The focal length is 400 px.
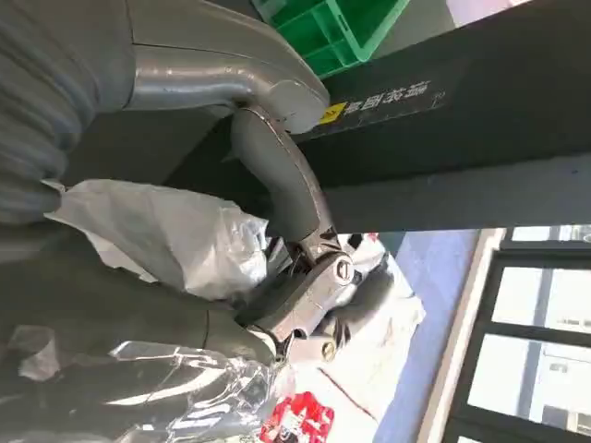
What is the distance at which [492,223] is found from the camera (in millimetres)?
161

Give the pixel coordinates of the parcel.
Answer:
[176,240]

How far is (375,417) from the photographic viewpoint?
0.57 meters

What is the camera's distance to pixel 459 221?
6.65 inches

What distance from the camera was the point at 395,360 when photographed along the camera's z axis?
0.62 meters
